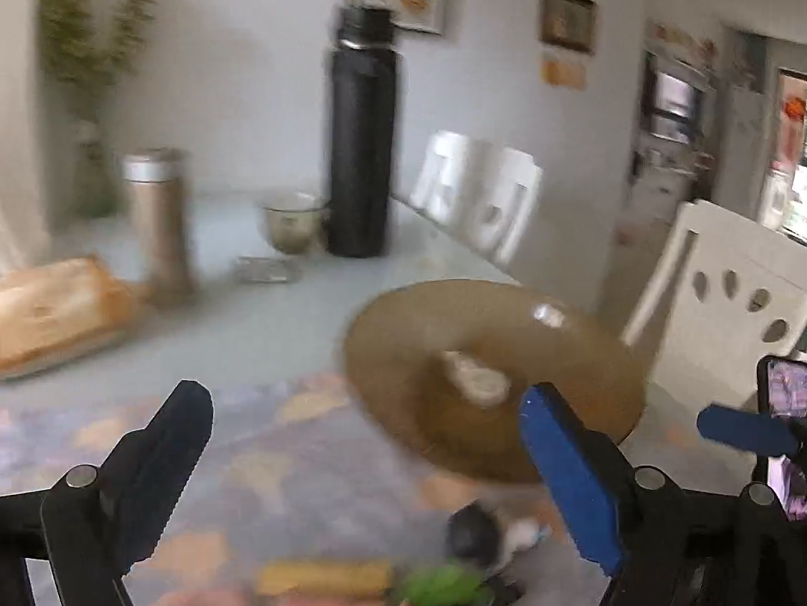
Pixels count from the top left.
How broad is the tall black flask at (359,138)?
A. 14.8 cm
B. 10.2 cm

B. 10.2 cm

Between the patterned cloth at (31,453) and the tall black flask at (359,138), which is nearer the lens?
A. the tall black flask
B. the patterned cloth

B. the patterned cloth

What depth would a depth sensor at the camera report for the brown plate at (438,347)?
A. 30.8 cm
B. 66.3 cm
C. 97.2 cm
D. 45.2 cm

D. 45.2 cm

